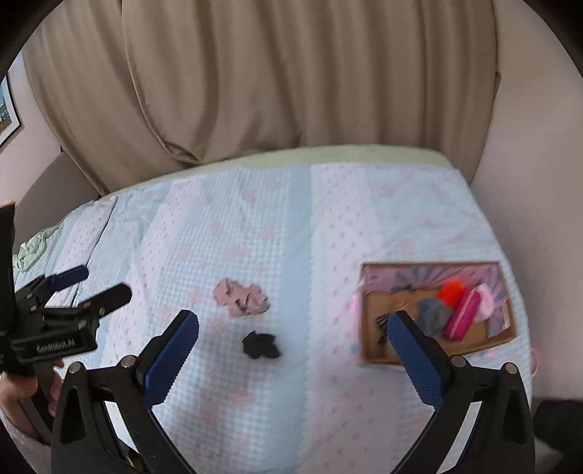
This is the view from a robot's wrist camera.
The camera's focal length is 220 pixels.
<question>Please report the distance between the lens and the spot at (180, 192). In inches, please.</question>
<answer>29.4 in.</answer>
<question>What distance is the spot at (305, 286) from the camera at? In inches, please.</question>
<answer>18.1 in.</answer>
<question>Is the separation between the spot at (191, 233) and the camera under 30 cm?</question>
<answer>Nope.</answer>
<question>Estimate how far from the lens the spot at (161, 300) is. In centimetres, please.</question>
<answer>47.7 cm.</answer>
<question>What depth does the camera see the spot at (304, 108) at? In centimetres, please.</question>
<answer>70.3 cm.</answer>
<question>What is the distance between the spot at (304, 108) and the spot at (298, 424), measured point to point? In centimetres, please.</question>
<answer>89.3 cm.</answer>
